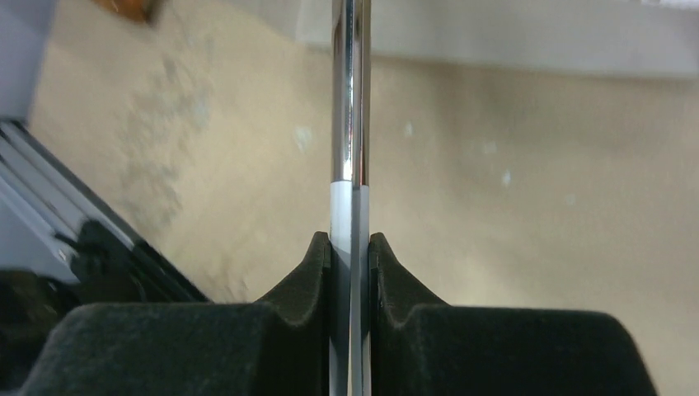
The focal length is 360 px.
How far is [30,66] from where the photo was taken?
1.380ft

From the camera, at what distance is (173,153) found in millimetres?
333

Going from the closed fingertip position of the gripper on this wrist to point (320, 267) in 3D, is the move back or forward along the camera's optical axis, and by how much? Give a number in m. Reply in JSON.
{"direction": "back", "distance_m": 0.047}

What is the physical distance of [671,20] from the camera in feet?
0.61

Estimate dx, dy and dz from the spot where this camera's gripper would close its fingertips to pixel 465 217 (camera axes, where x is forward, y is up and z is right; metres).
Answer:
(0.088, 0.006, 0.074)

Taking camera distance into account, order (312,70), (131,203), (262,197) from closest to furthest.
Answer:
1. (312,70)
2. (262,197)
3. (131,203)

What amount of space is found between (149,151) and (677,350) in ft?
1.42

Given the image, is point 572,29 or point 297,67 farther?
point 297,67

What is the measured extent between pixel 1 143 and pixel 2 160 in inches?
0.85

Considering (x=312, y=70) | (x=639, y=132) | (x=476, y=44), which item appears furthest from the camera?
(x=312, y=70)

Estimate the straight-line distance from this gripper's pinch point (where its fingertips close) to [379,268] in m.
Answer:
0.05

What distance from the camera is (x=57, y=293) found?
11.51 inches

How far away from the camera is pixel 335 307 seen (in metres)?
0.11

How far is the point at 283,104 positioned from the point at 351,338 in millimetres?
217

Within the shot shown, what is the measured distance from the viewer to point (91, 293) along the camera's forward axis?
31.4 centimetres

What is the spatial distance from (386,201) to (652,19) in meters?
0.18

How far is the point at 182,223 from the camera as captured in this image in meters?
0.34

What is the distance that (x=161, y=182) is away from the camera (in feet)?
1.13

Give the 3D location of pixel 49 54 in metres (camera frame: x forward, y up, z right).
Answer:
(0.394, 0.167, -0.345)

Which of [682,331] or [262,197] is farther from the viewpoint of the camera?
[262,197]

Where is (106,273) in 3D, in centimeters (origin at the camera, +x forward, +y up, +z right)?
(35.7, -7.2, -25.3)

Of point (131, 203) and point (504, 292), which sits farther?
point (131, 203)

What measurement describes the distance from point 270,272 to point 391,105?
6.69 inches

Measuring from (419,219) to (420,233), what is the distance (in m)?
0.01

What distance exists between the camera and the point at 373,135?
0.26 meters

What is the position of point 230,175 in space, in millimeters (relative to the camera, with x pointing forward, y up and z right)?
(310, 24, -110)

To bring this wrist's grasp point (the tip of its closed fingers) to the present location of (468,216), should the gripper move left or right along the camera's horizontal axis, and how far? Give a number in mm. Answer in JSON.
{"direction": "right", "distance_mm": 76}
